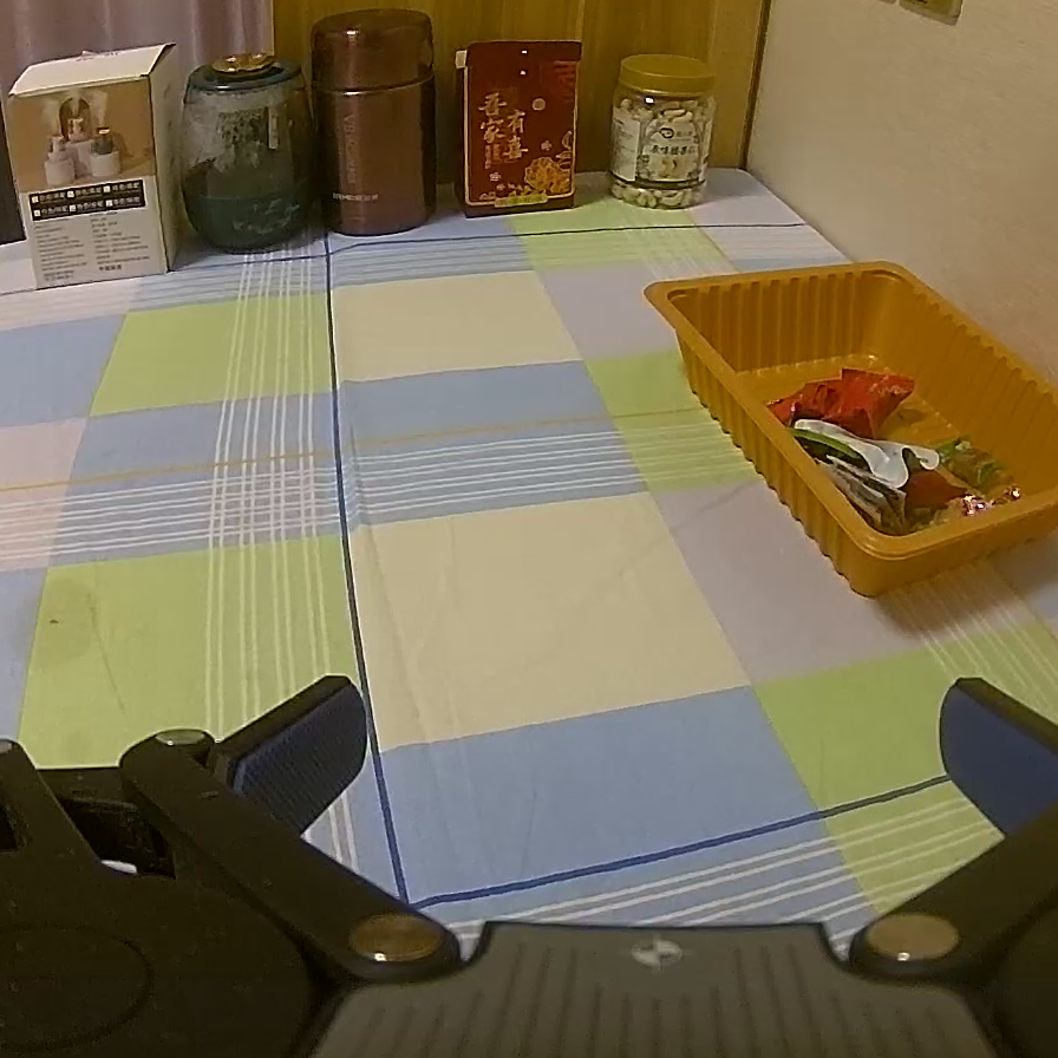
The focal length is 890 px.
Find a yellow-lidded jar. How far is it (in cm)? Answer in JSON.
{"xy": [661, 104], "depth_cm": 79.0}
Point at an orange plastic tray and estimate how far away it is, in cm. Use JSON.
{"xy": [752, 333], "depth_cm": 61.3}
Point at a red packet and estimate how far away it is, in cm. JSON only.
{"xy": [516, 89], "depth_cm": 73.5}
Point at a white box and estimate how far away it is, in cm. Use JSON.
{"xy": [90, 121], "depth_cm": 57.4}
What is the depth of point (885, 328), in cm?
64.8
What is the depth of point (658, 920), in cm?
31.0
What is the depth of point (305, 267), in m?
0.70
